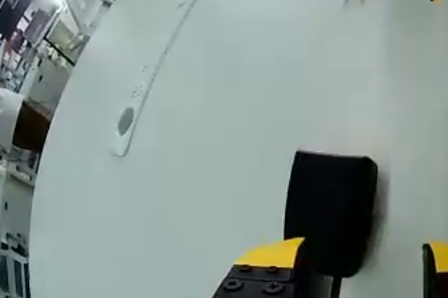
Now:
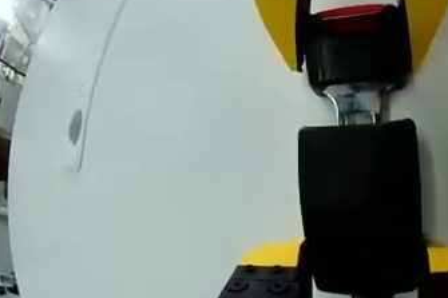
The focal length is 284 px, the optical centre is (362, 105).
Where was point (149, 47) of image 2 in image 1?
[202, 61]
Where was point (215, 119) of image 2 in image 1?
[245, 126]
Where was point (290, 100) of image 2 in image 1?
[299, 122]
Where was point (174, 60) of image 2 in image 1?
[221, 76]
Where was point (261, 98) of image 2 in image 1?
[279, 117]
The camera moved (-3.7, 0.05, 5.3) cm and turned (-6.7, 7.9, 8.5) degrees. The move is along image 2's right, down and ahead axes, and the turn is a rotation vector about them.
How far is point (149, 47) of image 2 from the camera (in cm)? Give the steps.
Match in image 1: (202, 61)
Lens distortion: too large to triangulate
Depth by eye ≈ 19.1 cm
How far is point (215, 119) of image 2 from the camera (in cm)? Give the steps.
Match in image 1: (245, 126)
Lens distortion: too large to triangulate
Depth by eye ≈ 15.8 cm
